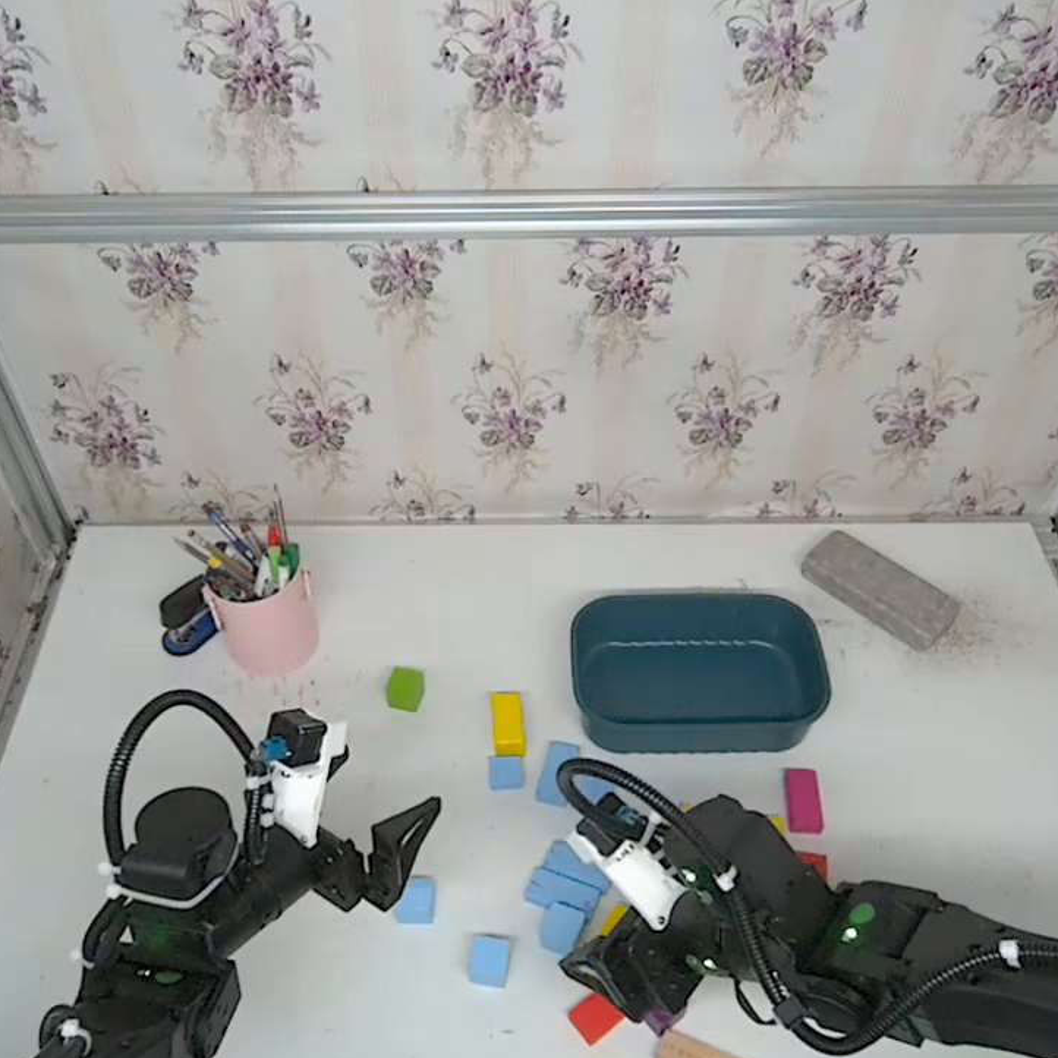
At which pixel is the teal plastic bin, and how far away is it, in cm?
(654, 671), 110.0 cm
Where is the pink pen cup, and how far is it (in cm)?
(274, 635), 103.3 cm
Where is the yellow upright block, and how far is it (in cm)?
(506, 712), 105.0 cm
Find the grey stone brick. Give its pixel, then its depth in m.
(879, 586), 1.137 m
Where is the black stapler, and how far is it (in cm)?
(189, 617), 108.6 cm
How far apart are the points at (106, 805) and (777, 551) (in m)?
0.822
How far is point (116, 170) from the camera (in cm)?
94.7
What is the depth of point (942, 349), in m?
1.115
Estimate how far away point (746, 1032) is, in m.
0.864
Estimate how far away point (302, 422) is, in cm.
116.2
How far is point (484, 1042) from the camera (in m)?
0.865
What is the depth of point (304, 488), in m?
1.220
